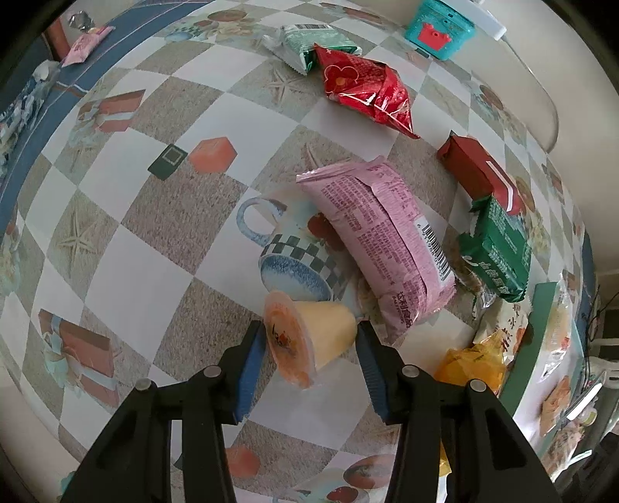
Input: Is pixel x=294, y=210 set back farther from the camera than pixel x=295, y=308?
Output: yes
Input: Find out if pixel x=416, y=246 is farther than 20 cm from the camera
Output: no
Input: Answer this for the image: pixel x=112, y=342 closer to the camera than pixel x=334, y=75?
Output: yes
Input: camera to pixel x=505, y=329 distance pls
Measure in centimeters.
Output: It's roughly 13.8 cm from the lens.
Input: camera to pixel x=131, y=266 distance pls
Measure in centimeters.
Output: Depth: 11.5 cm.
